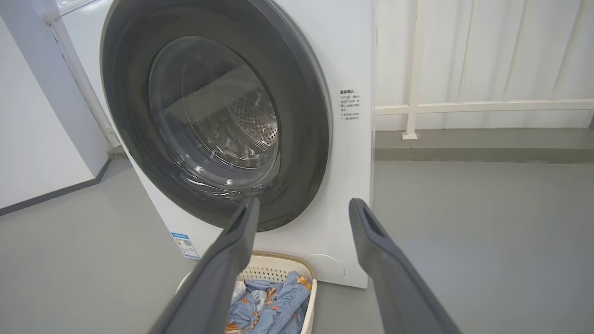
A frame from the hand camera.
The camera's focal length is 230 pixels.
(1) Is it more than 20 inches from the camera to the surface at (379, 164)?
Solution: Yes
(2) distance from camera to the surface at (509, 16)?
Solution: 31.9 inches
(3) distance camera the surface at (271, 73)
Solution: 12.9 inches
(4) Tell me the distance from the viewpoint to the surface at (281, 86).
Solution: 13.0 inches
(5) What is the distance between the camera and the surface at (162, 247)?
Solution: 31.5 inches
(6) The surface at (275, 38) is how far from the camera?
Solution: 11.3 inches
